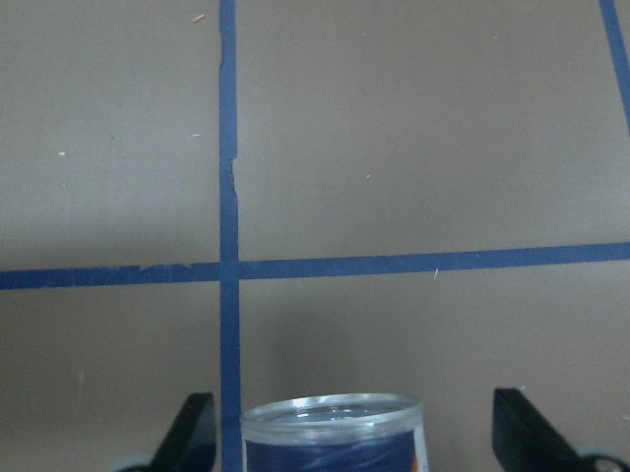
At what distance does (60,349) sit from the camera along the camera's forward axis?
0.224 m

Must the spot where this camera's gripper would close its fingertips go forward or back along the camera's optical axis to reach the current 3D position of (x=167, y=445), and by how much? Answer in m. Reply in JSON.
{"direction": "back", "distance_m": 0.046}

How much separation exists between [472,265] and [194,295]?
0.146 m

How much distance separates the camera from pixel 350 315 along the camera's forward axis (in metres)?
0.234

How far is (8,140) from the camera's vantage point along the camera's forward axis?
0.248 metres

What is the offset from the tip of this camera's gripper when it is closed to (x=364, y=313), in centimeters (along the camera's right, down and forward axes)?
(1.3, -1.9, 7.4)

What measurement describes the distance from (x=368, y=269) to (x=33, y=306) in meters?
0.170

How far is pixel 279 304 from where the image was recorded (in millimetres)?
234

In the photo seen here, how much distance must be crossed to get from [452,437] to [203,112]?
21.5cm

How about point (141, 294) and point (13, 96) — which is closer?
point (141, 294)

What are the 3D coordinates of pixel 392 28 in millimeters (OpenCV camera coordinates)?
(45, -125, 272)

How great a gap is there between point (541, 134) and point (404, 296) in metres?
0.125

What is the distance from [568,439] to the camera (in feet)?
0.738

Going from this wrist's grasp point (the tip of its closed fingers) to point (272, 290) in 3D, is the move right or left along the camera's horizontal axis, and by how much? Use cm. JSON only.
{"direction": "left", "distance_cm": 3.5}

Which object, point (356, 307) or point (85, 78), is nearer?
point (356, 307)

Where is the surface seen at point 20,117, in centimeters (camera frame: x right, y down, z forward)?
(-16.3, -6.6, 25.1)

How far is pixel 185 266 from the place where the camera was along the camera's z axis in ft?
0.775

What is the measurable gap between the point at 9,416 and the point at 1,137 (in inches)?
5.75

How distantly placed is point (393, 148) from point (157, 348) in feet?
0.535

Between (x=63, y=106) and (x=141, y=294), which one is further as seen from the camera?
(x=63, y=106)

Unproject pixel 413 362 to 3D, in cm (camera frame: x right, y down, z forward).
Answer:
(4.9, 6.3, 23.0)

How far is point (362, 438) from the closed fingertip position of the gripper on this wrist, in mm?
12

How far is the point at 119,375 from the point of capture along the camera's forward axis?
0.732 feet

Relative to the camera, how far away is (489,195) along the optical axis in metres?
0.251

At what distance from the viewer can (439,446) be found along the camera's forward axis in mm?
222
